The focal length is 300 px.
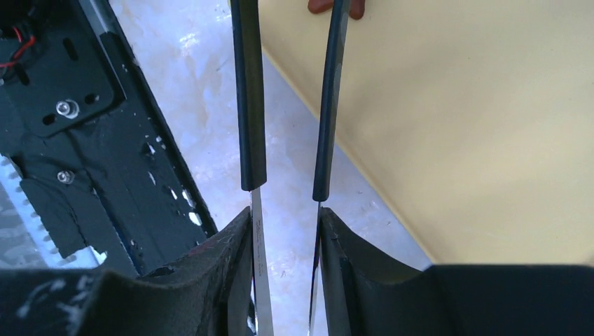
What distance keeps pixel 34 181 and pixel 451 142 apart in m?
0.300

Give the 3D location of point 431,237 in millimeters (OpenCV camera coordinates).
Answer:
(94, 47, 211)

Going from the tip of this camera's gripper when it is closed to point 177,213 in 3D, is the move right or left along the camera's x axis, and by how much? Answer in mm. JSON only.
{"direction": "left", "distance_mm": 86}

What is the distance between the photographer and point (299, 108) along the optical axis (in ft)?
0.698

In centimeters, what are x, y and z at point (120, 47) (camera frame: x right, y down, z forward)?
(-12.7, -8.8, 21.5)

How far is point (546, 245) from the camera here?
206 mm

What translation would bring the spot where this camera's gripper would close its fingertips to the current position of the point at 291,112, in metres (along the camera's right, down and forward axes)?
(0.000, -0.061, 0.065)

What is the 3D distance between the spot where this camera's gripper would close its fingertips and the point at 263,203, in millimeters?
77

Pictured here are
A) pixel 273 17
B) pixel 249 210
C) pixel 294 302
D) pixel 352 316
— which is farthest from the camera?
pixel 294 302

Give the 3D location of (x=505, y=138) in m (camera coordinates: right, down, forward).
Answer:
(0.138, -0.021, 0.199)

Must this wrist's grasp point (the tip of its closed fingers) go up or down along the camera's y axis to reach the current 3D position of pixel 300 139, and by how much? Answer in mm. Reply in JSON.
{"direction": "up", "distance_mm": 42}

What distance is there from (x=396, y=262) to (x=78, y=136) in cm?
23.8

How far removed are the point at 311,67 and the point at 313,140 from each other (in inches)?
1.94

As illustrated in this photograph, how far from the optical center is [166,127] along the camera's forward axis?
22.3 centimetres

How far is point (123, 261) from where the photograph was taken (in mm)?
229

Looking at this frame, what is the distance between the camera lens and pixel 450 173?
20.4 centimetres

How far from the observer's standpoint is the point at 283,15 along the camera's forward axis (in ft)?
0.641

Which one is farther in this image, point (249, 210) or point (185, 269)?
point (249, 210)

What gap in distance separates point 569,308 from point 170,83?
0.763 feet

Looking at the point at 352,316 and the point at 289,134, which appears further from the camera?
the point at 289,134

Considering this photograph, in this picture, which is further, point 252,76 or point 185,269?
point 252,76

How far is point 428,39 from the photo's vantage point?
0.193 metres

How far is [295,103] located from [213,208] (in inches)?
3.85

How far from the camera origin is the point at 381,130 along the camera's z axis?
0.203m

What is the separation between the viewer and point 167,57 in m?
0.213

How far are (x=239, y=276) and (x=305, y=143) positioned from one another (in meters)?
0.134

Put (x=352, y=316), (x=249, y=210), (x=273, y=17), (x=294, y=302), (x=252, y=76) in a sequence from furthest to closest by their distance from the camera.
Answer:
(x=294, y=302)
(x=273, y=17)
(x=249, y=210)
(x=252, y=76)
(x=352, y=316)
